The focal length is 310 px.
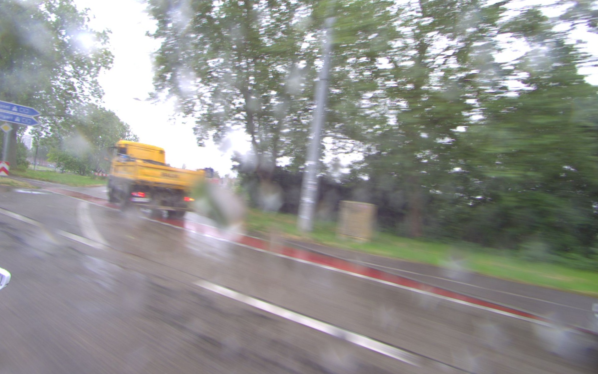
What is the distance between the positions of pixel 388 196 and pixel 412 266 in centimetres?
1060

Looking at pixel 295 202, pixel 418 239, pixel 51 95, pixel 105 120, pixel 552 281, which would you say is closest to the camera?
pixel 552 281

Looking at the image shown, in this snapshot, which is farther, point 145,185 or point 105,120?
point 105,120

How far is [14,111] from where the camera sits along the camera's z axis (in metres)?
19.6

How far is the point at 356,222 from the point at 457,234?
6.78 m

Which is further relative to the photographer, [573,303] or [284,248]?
[284,248]

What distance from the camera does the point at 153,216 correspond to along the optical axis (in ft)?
41.2

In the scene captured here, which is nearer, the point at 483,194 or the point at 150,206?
the point at 150,206

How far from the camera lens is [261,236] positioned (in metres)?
12.0

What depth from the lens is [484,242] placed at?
49.4ft

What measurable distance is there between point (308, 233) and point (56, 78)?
3053 centimetres

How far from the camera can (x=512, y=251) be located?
12428 millimetres

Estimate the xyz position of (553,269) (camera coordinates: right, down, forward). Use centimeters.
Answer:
(798, 249, 960)

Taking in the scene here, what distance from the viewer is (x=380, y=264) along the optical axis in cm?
872

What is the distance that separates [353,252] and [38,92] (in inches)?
1088

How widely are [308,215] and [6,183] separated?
1672 centimetres

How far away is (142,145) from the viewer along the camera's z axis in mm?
15310

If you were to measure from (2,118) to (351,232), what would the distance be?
22234mm

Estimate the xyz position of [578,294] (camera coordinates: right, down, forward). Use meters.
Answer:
(6.61, 2.45, 7.23)

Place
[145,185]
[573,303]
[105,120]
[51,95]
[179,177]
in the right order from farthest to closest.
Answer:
[105,120] → [51,95] → [179,177] → [145,185] → [573,303]

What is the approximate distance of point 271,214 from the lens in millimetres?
17584

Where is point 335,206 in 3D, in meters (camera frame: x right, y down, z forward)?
(2.45, 1.29, 20.79)

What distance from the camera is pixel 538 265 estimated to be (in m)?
10.3
